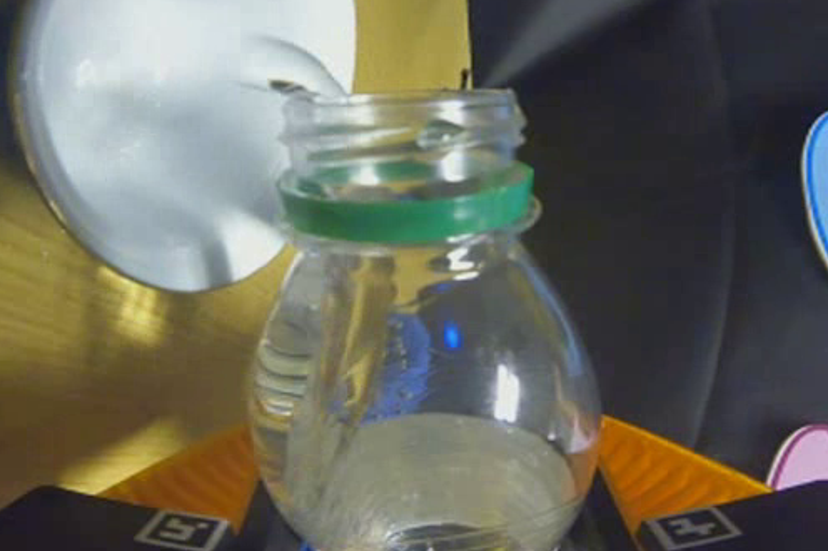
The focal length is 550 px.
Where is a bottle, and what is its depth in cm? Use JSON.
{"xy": [423, 389], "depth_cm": 8.4}
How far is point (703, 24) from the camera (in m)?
0.53
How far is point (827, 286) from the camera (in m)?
0.42
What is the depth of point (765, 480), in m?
0.36
